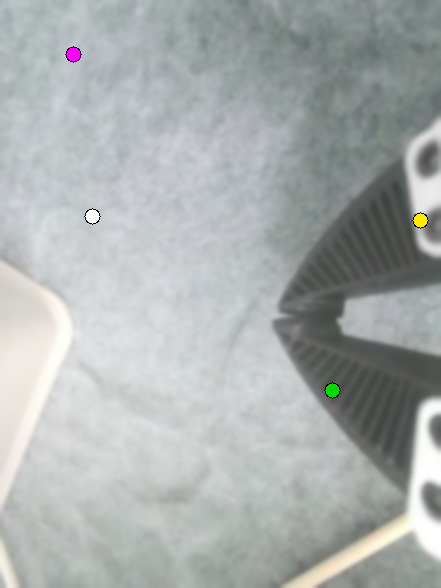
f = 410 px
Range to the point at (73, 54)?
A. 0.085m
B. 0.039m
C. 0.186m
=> C. 0.186m
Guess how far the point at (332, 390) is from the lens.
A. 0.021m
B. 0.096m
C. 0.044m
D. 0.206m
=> B. 0.096m
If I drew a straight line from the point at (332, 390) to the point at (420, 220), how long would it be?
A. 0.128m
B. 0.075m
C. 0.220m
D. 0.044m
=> D. 0.044m
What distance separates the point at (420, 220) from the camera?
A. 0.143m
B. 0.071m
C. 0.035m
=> B. 0.071m
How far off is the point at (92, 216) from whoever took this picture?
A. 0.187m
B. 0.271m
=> A. 0.187m
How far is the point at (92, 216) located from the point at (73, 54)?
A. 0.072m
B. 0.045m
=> A. 0.072m
